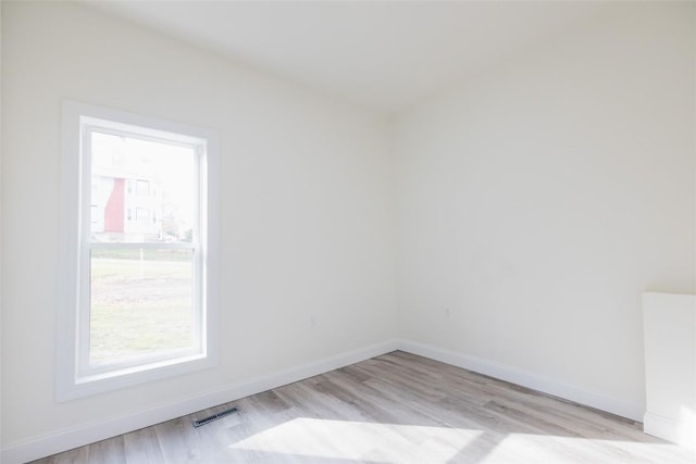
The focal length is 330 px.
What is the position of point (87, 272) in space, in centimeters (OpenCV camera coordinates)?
(-178, 27, 228)

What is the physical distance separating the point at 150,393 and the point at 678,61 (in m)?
4.26

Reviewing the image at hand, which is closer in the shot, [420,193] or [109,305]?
[109,305]

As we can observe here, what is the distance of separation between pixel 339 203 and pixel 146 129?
189 cm

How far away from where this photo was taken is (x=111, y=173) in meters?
2.44

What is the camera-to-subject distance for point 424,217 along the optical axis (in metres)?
3.84

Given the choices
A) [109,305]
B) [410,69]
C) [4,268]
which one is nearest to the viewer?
[4,268]

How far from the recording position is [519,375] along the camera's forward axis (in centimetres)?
296

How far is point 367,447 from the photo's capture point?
6.87ft

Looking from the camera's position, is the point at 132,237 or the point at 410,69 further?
the point at 410,69

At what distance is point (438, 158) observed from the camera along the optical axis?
3.70m

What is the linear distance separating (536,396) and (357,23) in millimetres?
3255

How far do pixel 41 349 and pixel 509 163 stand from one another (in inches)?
148

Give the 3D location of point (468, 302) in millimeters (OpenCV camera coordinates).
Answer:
(1219, 717, 3391)

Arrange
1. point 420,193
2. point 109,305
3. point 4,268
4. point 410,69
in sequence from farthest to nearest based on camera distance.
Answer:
point 420,193
point 410,69
point 109,305
point 4,268

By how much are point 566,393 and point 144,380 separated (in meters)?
3.20

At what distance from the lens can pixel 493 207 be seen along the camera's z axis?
320 centimetres

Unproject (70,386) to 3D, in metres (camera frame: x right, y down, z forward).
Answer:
(-1.75, 0.97, 2.10)

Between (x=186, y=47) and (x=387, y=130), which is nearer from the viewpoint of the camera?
(x=186, y=47)

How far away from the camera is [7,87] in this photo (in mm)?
1995

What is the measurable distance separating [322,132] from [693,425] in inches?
141

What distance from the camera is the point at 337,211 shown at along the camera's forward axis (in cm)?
364

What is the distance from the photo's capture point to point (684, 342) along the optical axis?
205cm
